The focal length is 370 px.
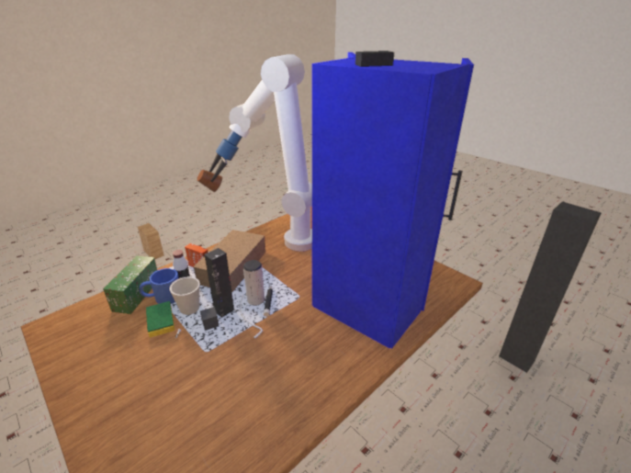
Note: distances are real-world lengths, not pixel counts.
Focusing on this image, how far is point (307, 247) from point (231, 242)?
0.268 m

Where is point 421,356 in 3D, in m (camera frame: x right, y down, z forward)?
(0.591, 0.674, 2.097)

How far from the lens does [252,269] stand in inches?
40.19

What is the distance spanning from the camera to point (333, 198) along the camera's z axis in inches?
34.03

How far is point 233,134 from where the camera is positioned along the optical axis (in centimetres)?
136.9

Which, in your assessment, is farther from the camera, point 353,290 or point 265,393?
point 353,290

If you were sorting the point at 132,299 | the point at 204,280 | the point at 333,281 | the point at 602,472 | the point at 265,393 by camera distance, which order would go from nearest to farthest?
the point at 265,393 < the point at 333,281 < the point at 132,299 < the point at 204,280 < the point at 602,472

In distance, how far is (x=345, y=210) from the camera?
0.857m

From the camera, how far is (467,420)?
5.848 feet

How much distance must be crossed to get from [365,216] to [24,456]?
6.198ft

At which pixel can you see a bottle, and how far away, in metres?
(180, 264), 1.103 metres

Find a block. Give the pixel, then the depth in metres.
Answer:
(209, 319), 0.992 metres

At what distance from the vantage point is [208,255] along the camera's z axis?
955 mm

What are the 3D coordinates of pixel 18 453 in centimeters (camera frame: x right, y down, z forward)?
(-131.4, 95.9, 161.7)

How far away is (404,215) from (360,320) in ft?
1.151

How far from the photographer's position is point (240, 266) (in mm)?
1157

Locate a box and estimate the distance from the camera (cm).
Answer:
(219,281), 98.8 cm

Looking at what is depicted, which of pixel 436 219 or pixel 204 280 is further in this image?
pixel 204 280

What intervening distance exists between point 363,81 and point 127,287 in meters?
0.828

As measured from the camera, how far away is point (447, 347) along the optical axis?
215.6cm

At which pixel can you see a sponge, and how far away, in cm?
(159, 319), 100.4 cm
